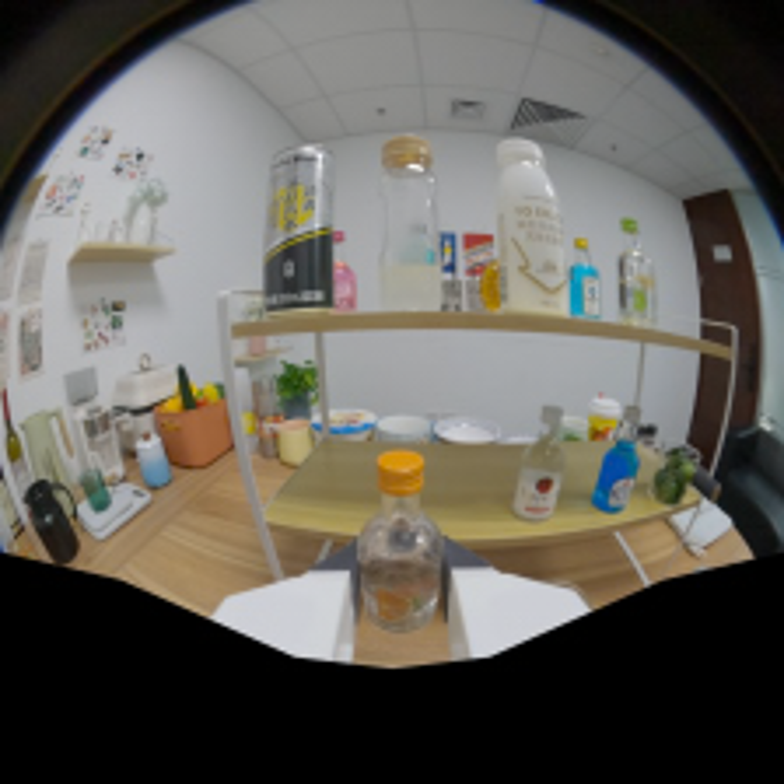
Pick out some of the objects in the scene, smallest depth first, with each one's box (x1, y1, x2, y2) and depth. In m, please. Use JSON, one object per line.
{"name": "clear bottle with green cap", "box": [620, 217, 658, 326], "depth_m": 0.169}
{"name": "clear bottle with white label", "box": [497, 140, 570, 315], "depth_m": 0.169}
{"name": "black and silver can", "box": [262, 144, 332, 312], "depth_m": 0.184}
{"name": "glass bottle with wooden lid", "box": [382, 133, 441, 312], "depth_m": 0.190}
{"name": "blue bottle", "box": [592, 406, 640, 514], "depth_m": 0.204}
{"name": "clear bottle with white label", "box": [511, 406, 567, 522], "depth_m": 0.212}
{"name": "blue bottle", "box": [570, 238, 602, 318], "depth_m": 0.267}
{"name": "pink bottle", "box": [332, 231, 357, 312], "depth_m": 0.305}
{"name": "blue bottle", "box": [136, 430, 172, 490], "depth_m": 0.504}
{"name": "orange basket", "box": [154, 399, 234, 469], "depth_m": 0.612}
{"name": "white bowl", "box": [312, 410, 378, 441], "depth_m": 0.627}
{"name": "white bowl", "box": [434, 416, 500, 444], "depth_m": 0.674}
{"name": "white bowl", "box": [374, 416, 430, 441], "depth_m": 0.679}
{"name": "green potted plant", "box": [276, 360, 318, 420], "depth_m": 1.418}

